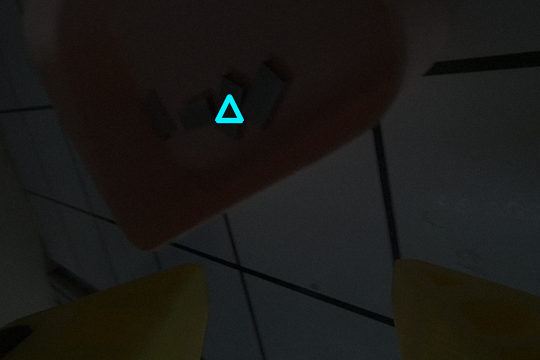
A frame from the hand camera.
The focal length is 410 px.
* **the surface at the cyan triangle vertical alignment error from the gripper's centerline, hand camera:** Up: 0.3 cm
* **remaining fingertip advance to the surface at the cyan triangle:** 9.8 cm
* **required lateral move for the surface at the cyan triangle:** Left
